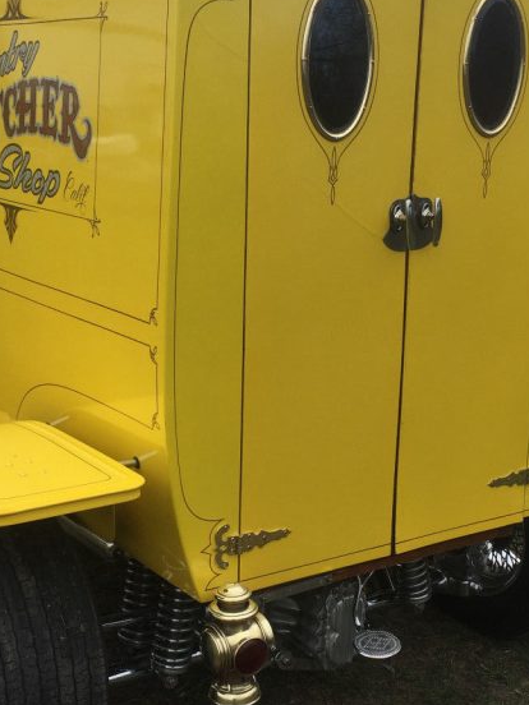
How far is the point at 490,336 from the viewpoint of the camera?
291 centimetres

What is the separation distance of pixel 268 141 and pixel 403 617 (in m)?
2.14

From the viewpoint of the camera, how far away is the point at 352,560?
2.82 m

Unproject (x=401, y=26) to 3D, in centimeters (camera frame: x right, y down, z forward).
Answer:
(32, -76, 254)

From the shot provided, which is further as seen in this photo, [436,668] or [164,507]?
[436,668]

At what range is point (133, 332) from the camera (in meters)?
2.47

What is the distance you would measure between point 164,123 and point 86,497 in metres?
0.82

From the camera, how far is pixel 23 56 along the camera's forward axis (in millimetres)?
2836

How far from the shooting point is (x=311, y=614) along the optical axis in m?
2.97

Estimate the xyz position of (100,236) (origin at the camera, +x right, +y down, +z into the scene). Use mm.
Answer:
(-401, -282, 2565)

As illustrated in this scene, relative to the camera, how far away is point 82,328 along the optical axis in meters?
2.70

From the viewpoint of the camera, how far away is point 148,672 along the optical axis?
2.85 metres

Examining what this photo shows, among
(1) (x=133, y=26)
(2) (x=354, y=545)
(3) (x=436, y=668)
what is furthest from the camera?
(3) (x=436, y=668)

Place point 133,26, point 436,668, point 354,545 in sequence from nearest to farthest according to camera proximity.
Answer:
point 133,26 → point 354,545 → point 436,668

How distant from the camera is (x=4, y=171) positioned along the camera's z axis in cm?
301

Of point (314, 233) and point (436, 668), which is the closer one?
point (314, 233)

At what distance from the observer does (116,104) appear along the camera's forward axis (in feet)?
8.05

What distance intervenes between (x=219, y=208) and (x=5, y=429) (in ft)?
2.85

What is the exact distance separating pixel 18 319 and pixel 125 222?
75cm

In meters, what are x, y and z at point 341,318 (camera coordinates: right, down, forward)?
(0.19, -0.08, 2.62)

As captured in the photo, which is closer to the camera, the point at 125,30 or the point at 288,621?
the point at 125,30

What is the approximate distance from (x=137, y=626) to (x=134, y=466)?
65 centimetres

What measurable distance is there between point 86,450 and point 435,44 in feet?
4.26
